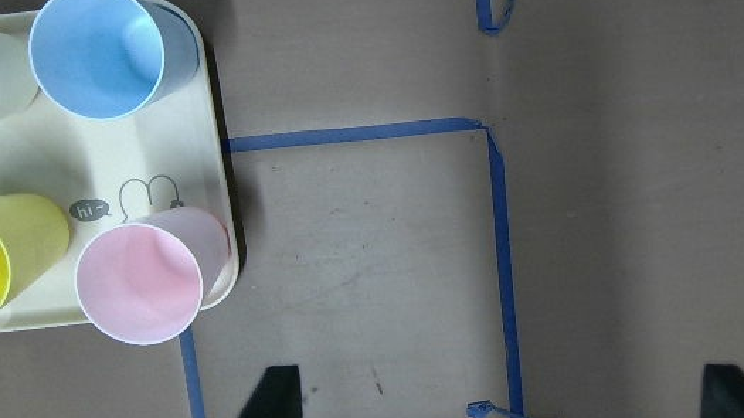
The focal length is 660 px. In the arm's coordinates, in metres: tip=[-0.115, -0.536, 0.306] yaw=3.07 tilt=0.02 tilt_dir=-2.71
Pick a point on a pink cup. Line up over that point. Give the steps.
Pink cup: at (138, 286)
Going straight down, the gripper lands at: (469, 177)
Offset right in the picture: about -0.221 m
Offset up in the picture: about -0.062 m
Picture right, in the arm's axes = (cos(yaw), sin(yaw)) = (cos(3.07), sin(3.07)) = (-0.997, 0.072)
Picture up, in the arm's axes = (-sin(yaw), cos(yaw)) = (-0.072, -0.997)
Move = offset right * picture right + offset up * picture up = -0.221 * (-0.997, 0.072) + (-0.062) * (-0.072, -0.997) = (0.225, 0.046) m
Goal = tip + move = (-0.115, -0.536) + (0.225, 0.046) = (0.110, -0.490) m
Length of the move = sqrt(0.225^2 + 0.046^2) = 0.230 m
Lined up already (within 0.02 m)? 0.230 >= 0.02, so no
